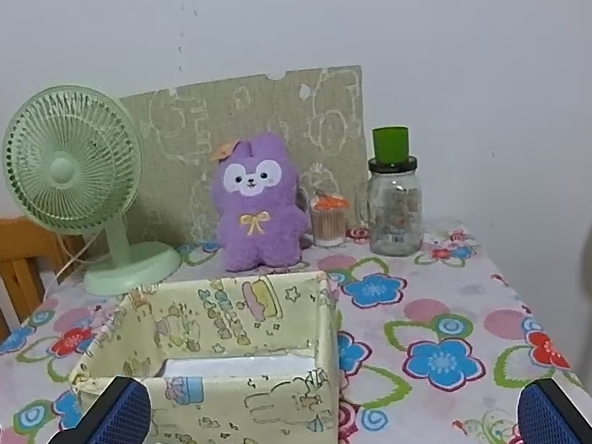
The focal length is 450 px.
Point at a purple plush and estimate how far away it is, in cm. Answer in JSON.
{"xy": [258, 207], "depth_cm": 65.8}
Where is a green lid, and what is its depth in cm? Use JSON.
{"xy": [390, 144], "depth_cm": 61.6}
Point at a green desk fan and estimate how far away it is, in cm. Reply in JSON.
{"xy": [74, 185], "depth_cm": 52.6}
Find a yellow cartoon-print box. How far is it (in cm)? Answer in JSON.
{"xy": [234, 396], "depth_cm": 28.2}
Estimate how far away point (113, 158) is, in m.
0.54
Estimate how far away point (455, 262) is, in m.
0.63
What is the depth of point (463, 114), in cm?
73.0
